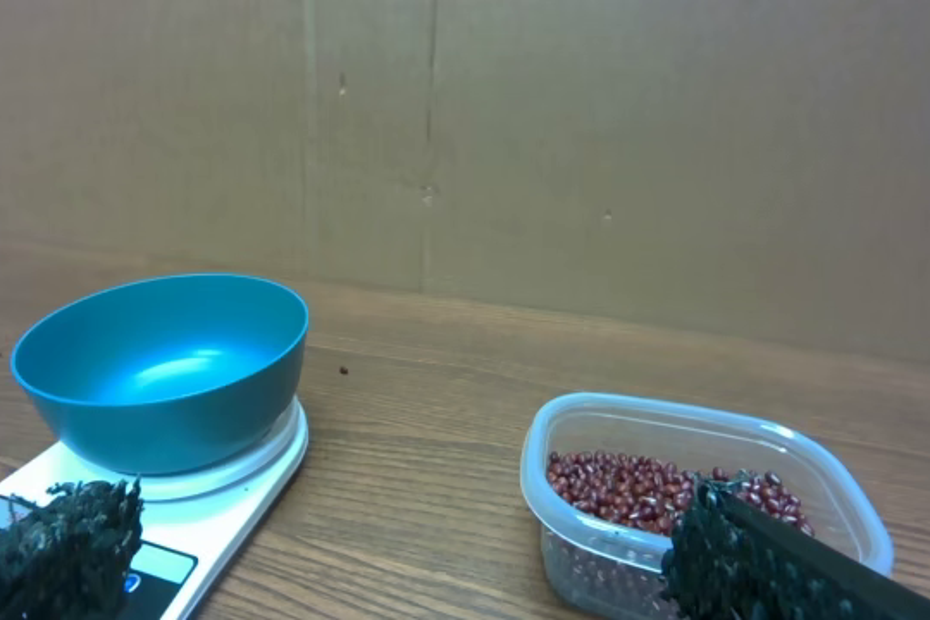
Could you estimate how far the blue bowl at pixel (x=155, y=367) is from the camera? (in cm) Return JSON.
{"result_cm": 40}
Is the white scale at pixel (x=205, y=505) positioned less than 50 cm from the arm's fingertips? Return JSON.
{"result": true}
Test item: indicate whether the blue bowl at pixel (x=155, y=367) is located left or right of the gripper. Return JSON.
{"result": "left"}
